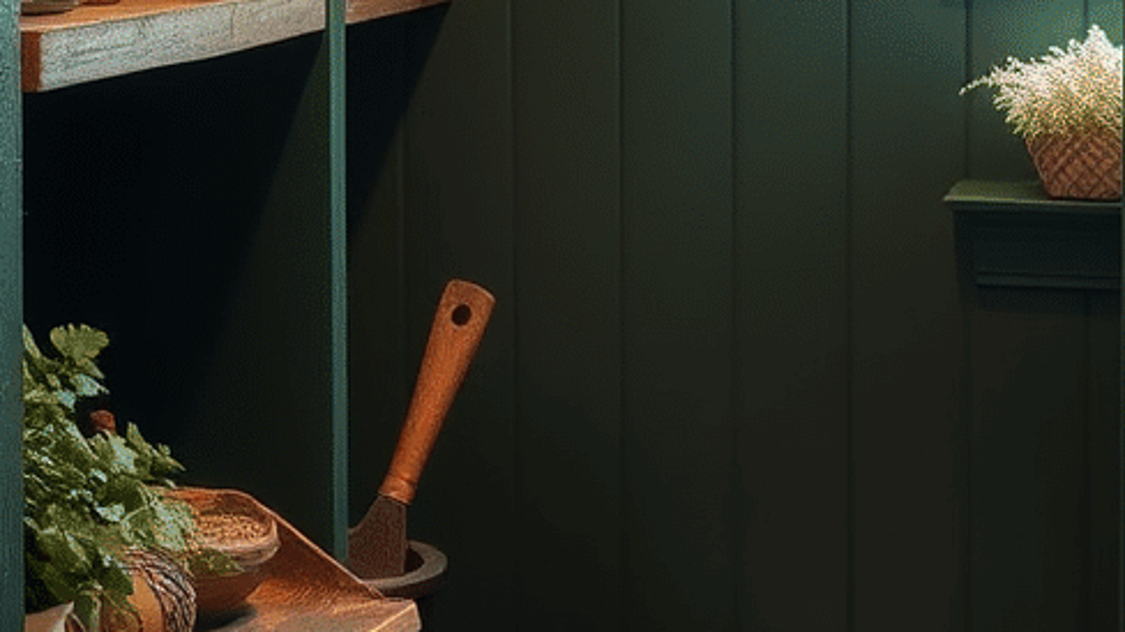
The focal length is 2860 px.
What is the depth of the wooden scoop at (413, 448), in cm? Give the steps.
Opposite edges: (467, 282), (368, 579)
Physical span ≈ 33.4 cm
Span in the image = √((467 - 368)² + (579 - 282)²) = 313 px
Distance from the camera = focal length · physical span / span in the image = 2860 · 33.4 / 313 = 305.2 cm
